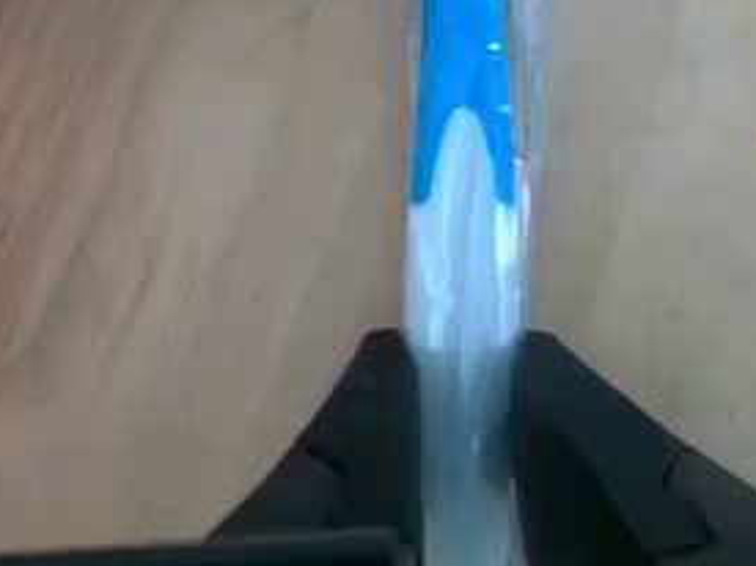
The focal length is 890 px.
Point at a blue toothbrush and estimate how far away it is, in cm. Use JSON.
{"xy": [465, 243], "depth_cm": 10.1}
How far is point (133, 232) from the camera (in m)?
0.111
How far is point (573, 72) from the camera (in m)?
0.108
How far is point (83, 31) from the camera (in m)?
0.115
